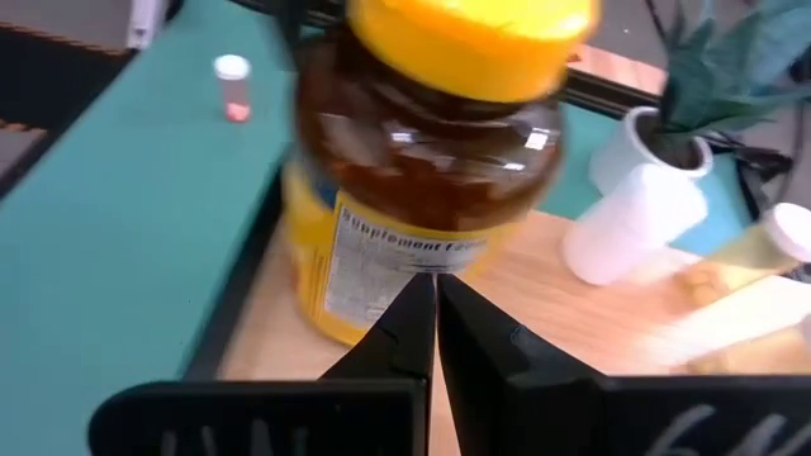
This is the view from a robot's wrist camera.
Question: Quick one: is the white-lidded jar located at x=654, y=207 under 2 cm wide? Reply YES or NO.
Answer: NO

Question: need distance the white-lidded jar located at x=654, y=207 to the amber jar located at x=423, y=165
Measure in cm. Digits only.
Answer: 11.3

Question: Can you see whether the white-lidded jar located at x=654, y=207 or the amber jar located at x=423, y=165 is farther from the camera?
Answer: white-lidded jar

Question: If you measured the white-lidded jar located at x=654, y=207 with a tape, what would you get along its longest side, in cm? Digits only.
Answer: 6.3

